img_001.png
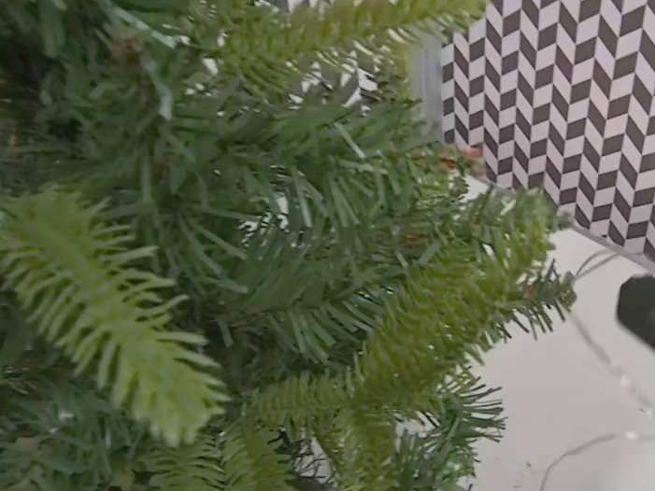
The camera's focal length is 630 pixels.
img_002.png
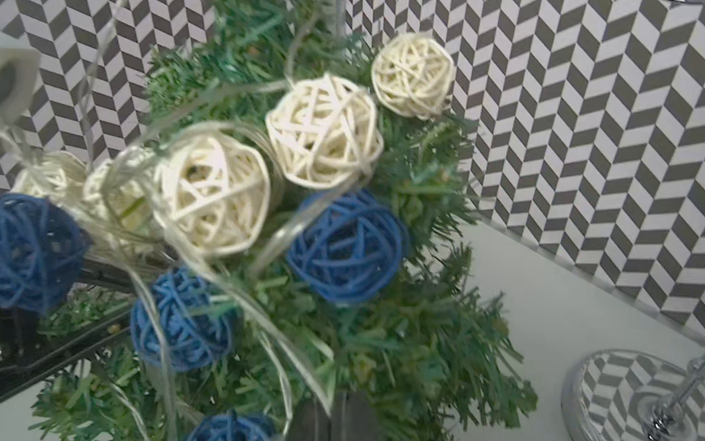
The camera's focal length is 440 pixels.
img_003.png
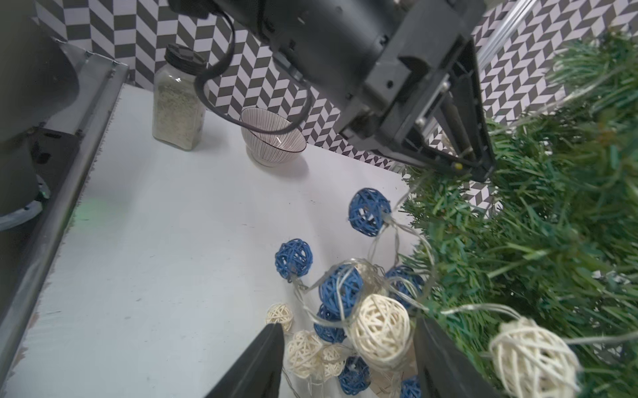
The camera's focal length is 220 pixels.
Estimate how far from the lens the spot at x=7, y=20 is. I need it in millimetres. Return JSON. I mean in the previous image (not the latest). {"value_mm": 448}
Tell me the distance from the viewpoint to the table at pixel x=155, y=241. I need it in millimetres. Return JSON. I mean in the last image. {"value_mm": 241}
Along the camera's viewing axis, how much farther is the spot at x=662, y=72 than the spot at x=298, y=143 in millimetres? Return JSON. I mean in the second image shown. {"value_mm": 357}
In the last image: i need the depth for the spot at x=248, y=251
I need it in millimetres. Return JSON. {"value_mm": 297}
